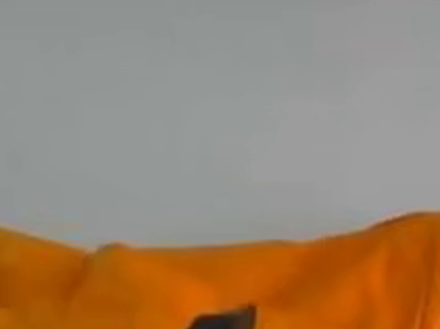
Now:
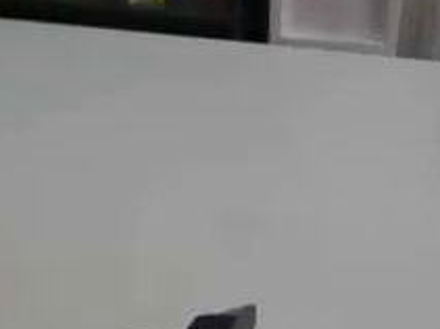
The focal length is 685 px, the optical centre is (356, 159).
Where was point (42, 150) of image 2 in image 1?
[158, 70]
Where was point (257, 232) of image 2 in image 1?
[348, 175]
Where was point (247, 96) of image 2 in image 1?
[351, 38]
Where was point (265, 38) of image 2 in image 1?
out of view
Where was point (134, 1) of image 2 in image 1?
out of view
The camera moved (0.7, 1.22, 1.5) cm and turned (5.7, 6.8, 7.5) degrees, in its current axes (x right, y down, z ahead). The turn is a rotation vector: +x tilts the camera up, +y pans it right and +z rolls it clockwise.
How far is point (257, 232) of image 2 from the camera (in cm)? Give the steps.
Same point in image 1: (348, 175)
Lens distortion: small
Without the rotation = (348, 175) rotated by (-5.7, -6.8, -7.5) degrees = (273, 250)
Shift in y = 250 - 232 = 18 px
Pixels from centre = 250 - 159 = 91 px
Depth = (focal length * move down - pixels from centre * move ahead) / shift = (685 * 1.22 - 91 * 1.5) / 18 = (835.7 - 136.5) / 18 = 699.2 / 18 = 38.8 cm
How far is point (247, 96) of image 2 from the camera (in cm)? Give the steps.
Same point in image 1: (351, 38)
Lens distortion: small
Without the rotation = (351, 38) rotated by (-5.7, -6.8, -7.5) degrees = (259, 113)
Shift in y = 113 - 96 = 17 px
Pixels from centre = 113 - 159 = -46 px
Depth = (focal length * move down - pixels from centre * move ahead) / shift = (685 * 1.22 - (-46) * 1.5) / 17 = (835.7 - (-69)) / 17 = 904.7 / 17 = 53.2 cm
